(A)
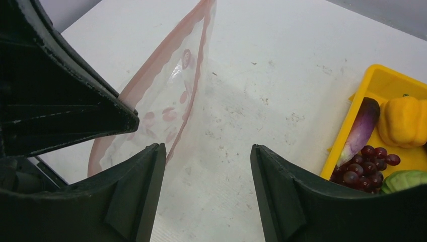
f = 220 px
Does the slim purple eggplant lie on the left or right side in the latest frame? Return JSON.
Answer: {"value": "right"}
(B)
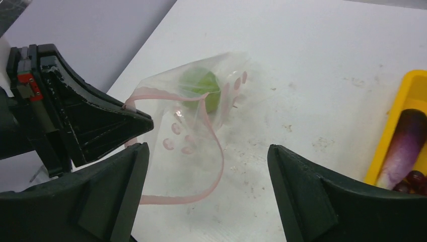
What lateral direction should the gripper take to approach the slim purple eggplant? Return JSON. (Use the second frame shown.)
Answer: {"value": "right"}
